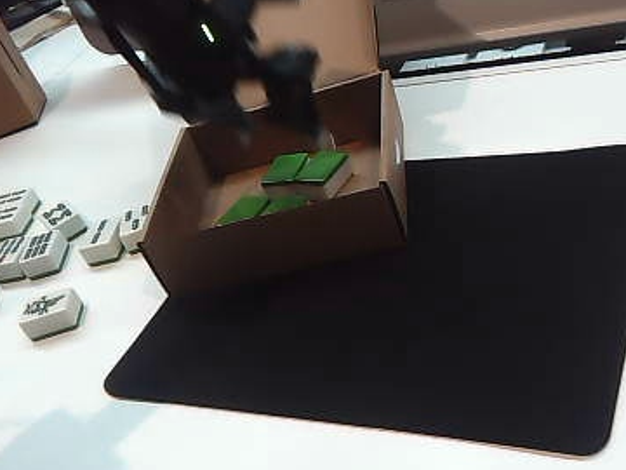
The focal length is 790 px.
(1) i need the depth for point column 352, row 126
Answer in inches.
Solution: 29.2 in
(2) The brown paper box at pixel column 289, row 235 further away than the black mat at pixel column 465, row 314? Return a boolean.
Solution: True
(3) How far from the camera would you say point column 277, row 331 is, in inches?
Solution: 22.4 in
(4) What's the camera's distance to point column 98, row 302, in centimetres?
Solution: 68.6 cm
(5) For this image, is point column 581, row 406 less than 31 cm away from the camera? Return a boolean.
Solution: False
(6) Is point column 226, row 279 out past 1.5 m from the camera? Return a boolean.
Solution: False
